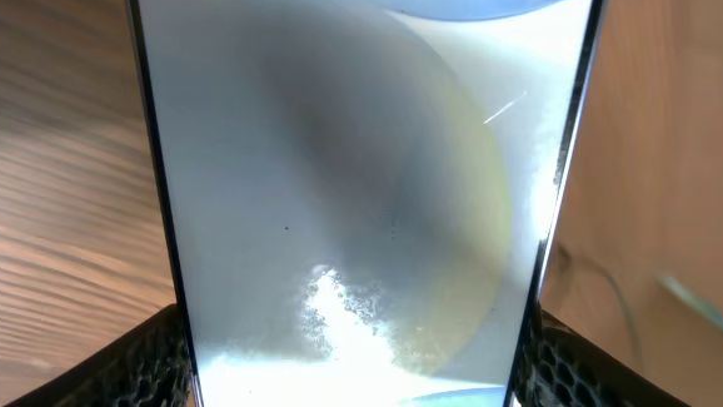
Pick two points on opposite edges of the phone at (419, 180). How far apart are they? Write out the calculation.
Real span ≈ 7.6 cm
Opposite edges: (158, 180), (563, 180)
Span in the image = 563 - 158 = 405 px
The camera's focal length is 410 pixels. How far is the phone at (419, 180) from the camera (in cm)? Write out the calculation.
Depth = focal length * real span / span in the image = 410 * 7.6 / 405 = 7.7 cm
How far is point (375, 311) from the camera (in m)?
0.087
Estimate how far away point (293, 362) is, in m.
0.092
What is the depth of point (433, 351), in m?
0.091
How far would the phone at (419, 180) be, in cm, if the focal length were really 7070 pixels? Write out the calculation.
Depth = focal length * real span / span in the image = 7070 * 7.6 / 405 = 132.7 cm
